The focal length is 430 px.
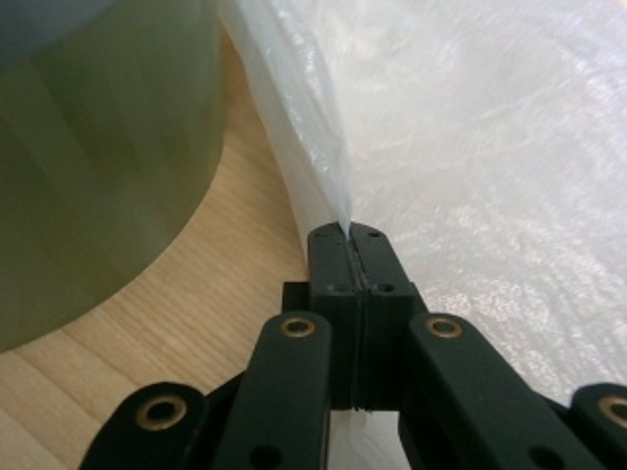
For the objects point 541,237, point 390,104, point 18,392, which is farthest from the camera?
point 390,104

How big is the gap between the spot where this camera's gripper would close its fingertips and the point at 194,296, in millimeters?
41

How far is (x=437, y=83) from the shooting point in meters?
0.164

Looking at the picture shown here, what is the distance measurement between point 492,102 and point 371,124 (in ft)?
0.155

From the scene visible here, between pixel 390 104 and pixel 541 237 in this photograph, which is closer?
pixel 541 237

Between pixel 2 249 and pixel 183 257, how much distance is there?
0.046 m

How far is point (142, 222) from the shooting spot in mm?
109

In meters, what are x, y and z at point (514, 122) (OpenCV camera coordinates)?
(0.072, -0.040, 0.153)

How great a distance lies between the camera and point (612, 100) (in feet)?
0.523

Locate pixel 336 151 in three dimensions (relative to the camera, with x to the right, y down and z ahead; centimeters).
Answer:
(0.7, -2.4, 12.4)

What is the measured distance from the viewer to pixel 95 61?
0.075 metres

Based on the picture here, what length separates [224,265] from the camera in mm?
121

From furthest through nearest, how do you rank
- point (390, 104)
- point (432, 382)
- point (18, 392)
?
1. point (390, 104)
2. point (18, 392)
3. point (432, 382)

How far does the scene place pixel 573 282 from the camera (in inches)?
4.69

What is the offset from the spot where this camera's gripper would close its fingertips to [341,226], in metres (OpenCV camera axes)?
(0.000, -0.009, -0.006)

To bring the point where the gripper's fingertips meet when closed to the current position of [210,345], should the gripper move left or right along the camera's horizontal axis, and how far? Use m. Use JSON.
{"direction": "left", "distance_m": 0.033}

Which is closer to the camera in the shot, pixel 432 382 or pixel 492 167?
pixel 432 382

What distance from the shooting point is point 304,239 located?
0.372ft

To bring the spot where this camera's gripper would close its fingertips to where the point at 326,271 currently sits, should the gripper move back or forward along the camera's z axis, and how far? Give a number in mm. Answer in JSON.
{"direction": "back", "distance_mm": 28}

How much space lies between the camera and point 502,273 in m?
0.120

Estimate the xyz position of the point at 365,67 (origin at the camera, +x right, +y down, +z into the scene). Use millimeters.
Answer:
(20, -66, 168)

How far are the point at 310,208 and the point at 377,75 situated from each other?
0.079 metres

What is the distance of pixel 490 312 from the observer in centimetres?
11.4

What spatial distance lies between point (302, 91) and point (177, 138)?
45mm

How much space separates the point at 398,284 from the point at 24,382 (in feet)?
0.308

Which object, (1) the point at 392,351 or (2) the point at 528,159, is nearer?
(1) the point at 392,351

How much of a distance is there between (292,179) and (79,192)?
0.055 m
